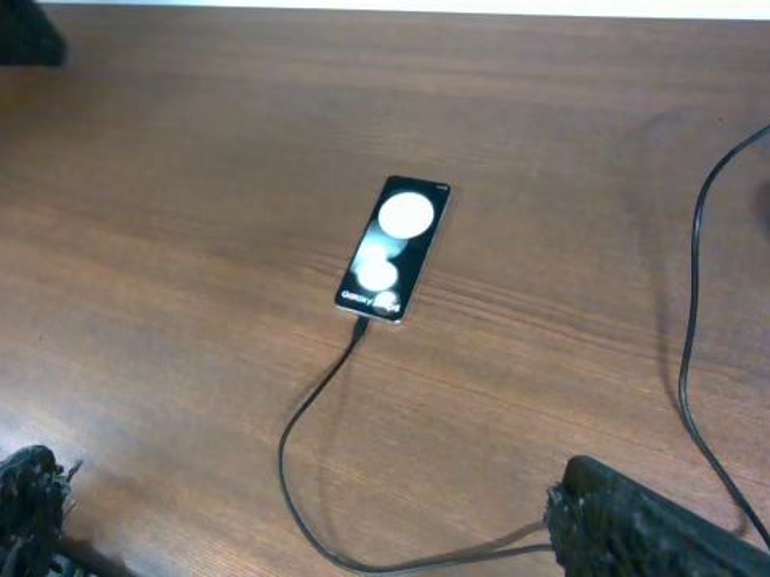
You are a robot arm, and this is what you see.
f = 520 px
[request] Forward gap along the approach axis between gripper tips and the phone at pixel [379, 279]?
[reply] 40.1 cm.
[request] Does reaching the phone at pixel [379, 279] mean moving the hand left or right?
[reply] That's right.
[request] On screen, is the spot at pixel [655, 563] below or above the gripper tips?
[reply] The spot at pixel [655, 563] appears below the gripper tips in the image.
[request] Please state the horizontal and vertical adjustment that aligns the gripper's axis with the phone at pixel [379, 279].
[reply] Go 6.3 cm to the right and 13.6 cm down.
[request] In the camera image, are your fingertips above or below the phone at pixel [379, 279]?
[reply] The fingertips appear below the phone at pixel [379, 279] in the camera image.
